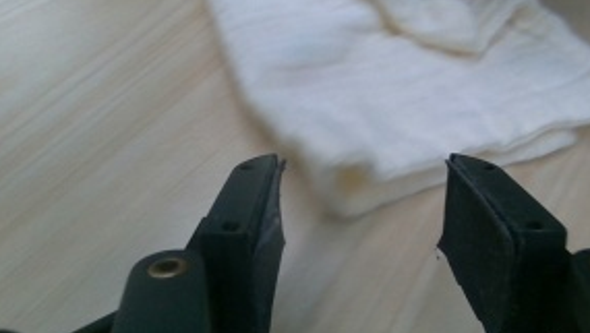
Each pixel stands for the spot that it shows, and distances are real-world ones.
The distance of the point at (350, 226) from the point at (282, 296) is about 3.2 centimeters.
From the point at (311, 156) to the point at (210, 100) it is 4.8 centimeters.
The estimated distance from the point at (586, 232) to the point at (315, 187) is 10.1 centimeters.
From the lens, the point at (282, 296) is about 13.7 centimeters away.
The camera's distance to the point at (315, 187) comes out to 15.1 centimeters.
